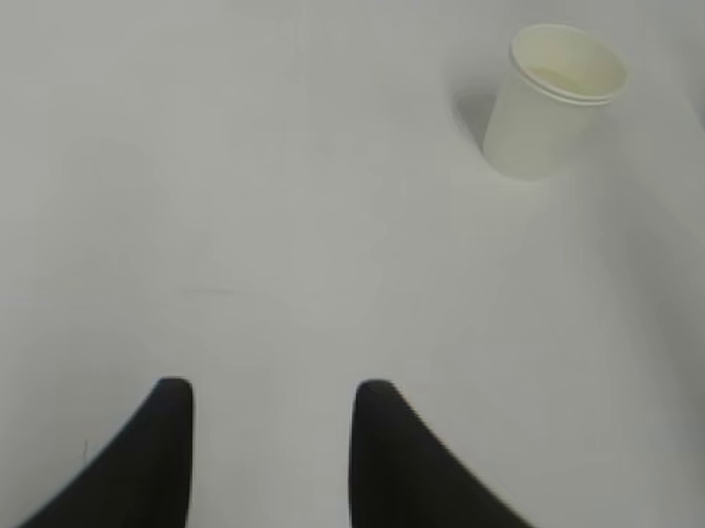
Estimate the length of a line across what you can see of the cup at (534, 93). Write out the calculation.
Real span ≈ 6.1 cm
Edges: (508, 72), (583, 134)
Span in the image = √((583 − 508)² + (134 − 72)²) = 97 px
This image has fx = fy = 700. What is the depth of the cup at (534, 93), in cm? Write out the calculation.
Distance = focal length × real span / span in the image = 700 × 6.1 / 97 = 44.0 cm
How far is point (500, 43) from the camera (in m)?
0.595
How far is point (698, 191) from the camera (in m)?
0.506
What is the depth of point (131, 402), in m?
0.356
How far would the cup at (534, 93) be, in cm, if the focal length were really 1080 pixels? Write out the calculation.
Distance = focal length × real span / span in the image = 1080 × 6.1 / 97 = 67.9 cm
